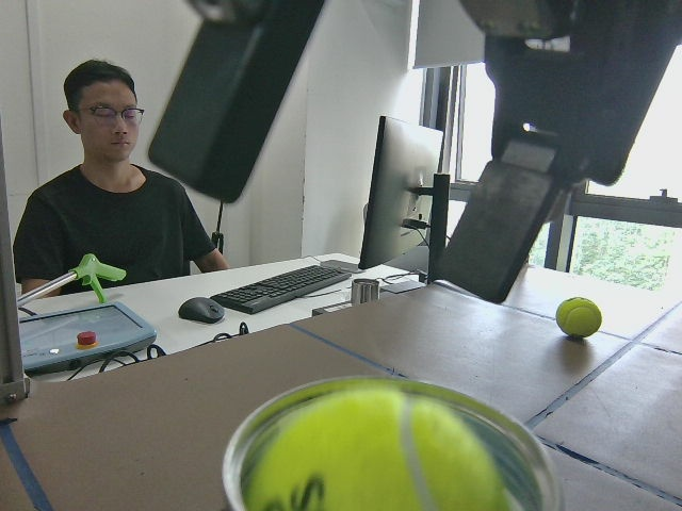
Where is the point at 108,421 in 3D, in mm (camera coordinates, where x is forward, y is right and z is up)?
(498, -235, -164)

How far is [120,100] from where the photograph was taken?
130.8cm

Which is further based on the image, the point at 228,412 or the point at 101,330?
the point at 101,330

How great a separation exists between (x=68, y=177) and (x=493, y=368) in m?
1.246

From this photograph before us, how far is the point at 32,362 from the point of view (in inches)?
30.87

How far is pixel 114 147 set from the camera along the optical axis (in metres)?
1.338

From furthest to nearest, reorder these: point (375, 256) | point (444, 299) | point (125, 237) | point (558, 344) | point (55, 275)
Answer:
point (125, 237), point (55, 275), point (375, 256), point (444, 299), point (558, 344)

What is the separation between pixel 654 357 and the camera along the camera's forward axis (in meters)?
0.738

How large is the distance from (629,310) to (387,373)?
1.998ft

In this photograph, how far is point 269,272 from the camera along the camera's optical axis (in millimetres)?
1501

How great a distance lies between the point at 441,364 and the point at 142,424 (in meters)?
0.383

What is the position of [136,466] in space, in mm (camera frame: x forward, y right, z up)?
(432, -178, -182)

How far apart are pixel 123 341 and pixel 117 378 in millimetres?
320

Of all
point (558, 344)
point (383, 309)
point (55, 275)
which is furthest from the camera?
point (55, 275)

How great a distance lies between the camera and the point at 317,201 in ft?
8.060

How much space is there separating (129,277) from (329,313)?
0.807m

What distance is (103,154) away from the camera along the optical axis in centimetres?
135.5

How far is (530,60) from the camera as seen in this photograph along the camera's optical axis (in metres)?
0.222

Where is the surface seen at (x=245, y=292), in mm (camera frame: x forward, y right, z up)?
(1235, -239, -84)

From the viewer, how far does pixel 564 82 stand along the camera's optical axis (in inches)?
8.60

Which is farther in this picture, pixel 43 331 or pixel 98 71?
pixel 98 71

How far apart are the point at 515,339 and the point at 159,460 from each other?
55.8 centimetres

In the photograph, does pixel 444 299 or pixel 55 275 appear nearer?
pixel 444 299
